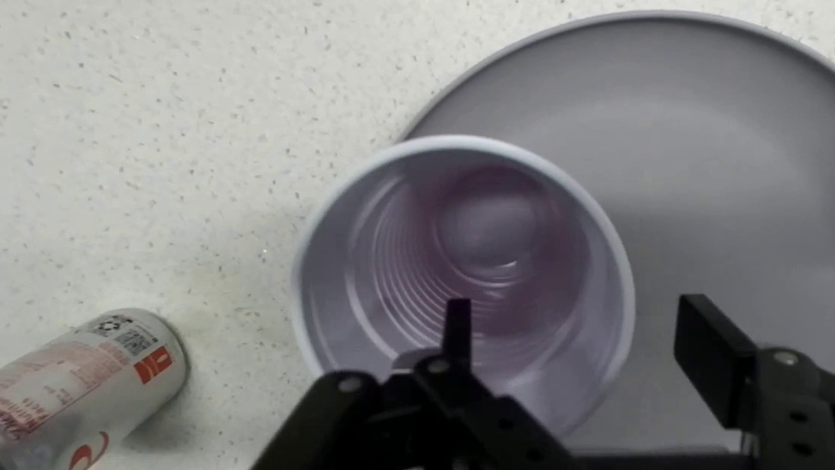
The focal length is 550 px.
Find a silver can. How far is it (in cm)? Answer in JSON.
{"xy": [73, 395], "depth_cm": 23.3}
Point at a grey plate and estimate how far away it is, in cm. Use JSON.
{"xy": [744, 162], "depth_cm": 24.0}
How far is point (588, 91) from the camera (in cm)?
23.5
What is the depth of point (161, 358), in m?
0.281
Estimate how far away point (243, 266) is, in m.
0.284
